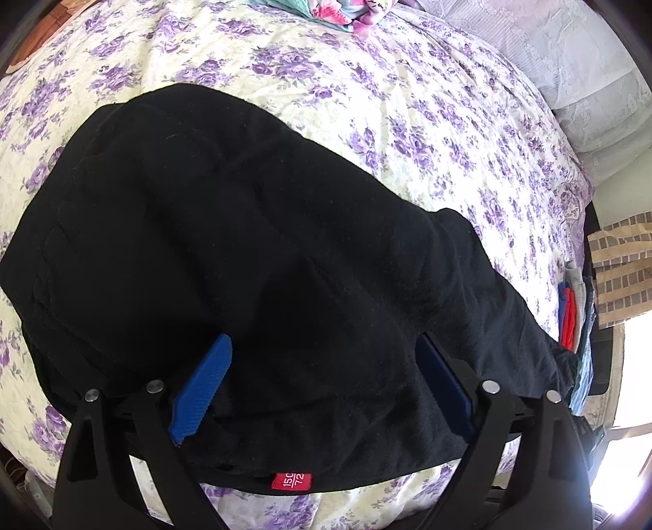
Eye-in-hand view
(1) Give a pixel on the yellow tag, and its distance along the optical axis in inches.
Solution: No yellow tag in this image.
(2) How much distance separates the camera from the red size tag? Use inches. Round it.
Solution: 4 inches.
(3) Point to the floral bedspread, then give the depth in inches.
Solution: (407, 102), 10 inches
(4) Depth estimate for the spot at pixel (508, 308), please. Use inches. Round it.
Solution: 9 inches.
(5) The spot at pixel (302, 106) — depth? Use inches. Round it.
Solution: 6 inches.
